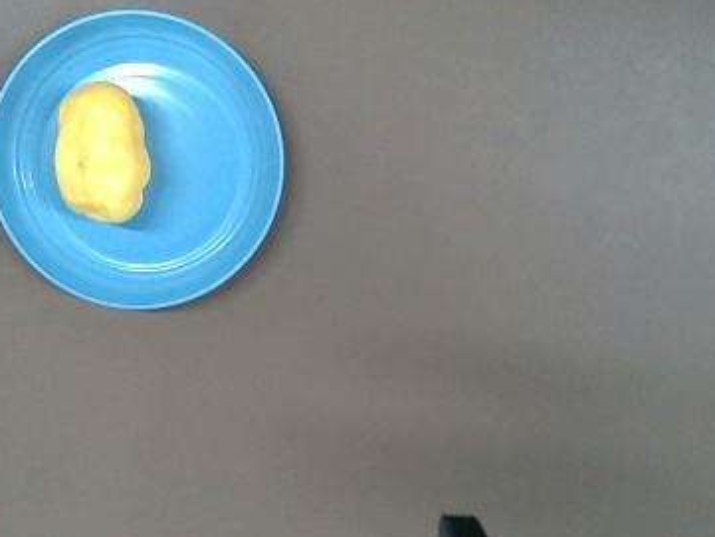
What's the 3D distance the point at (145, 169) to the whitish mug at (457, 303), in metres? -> There isn't a whitish mug in this view.
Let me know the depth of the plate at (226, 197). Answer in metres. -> 0.522 meters
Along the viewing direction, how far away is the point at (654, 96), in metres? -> 0.552 meters
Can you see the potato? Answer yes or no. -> yes
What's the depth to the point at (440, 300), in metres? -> 0.559 meters
